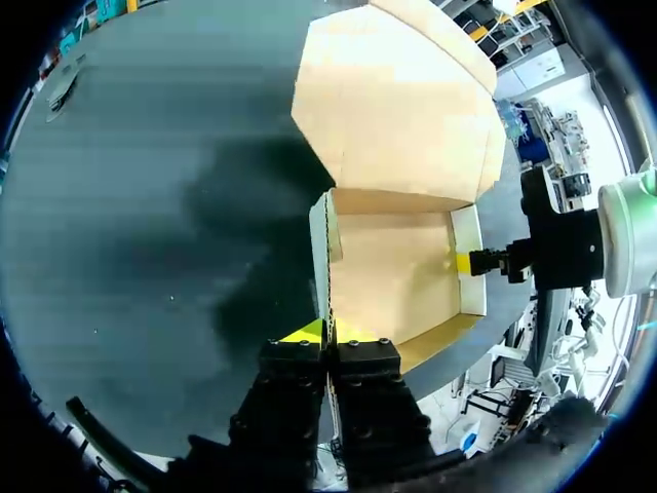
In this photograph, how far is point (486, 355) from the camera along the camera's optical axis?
1.15 m

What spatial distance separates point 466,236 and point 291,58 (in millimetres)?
297

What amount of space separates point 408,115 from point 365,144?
0.132 feet

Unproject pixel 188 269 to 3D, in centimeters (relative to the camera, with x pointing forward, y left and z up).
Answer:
(13.3, 10.3, -2.1)

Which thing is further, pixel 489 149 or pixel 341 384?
pixel 489 149

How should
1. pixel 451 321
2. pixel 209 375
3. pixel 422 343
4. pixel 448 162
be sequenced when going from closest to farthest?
pixel 209 375, pixel 448 162, pixel 422 343, pixel 451 321

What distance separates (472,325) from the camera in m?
0.19

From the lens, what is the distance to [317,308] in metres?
0.17

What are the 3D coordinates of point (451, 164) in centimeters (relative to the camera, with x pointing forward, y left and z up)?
(15.8, -10.4, 6.6)

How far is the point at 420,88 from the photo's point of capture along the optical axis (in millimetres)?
116

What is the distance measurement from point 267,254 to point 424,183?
0.13 metres

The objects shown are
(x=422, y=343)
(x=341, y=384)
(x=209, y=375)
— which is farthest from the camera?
(x=422, y=343)

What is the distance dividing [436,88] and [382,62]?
0.174 feet

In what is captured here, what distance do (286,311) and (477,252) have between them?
8.01 inches

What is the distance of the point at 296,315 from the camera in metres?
0.16

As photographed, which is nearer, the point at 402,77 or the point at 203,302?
the point at 402,77

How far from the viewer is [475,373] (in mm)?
1216

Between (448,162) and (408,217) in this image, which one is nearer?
(448,162)

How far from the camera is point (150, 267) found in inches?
4.73

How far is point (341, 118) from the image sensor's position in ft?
0.36

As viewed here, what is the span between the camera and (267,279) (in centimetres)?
15.6

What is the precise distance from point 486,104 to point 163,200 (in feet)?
1.00

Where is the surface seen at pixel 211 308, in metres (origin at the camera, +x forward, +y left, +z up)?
(0.137, 0.087, -0.050)
